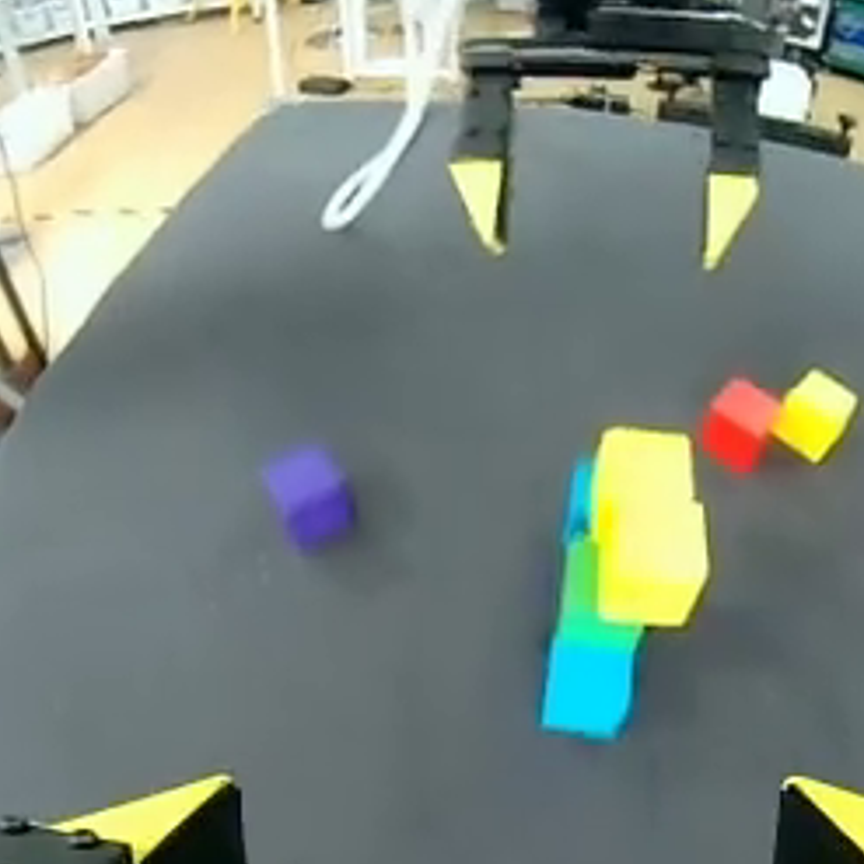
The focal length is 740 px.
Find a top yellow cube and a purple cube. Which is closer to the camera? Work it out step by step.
Top yellow cube: pixel (641, 466), depth ≈ 25.0 cm
Purple cube: pixel (309, 487), depth ≈ 31.2 cm
Comparison: 25.0 < 31.2
Answer: top yellow cube
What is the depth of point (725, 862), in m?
0.257
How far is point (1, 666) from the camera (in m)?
0.277
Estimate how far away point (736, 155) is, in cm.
26.2
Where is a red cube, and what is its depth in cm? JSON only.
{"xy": [743, 414], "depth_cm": 35.8}
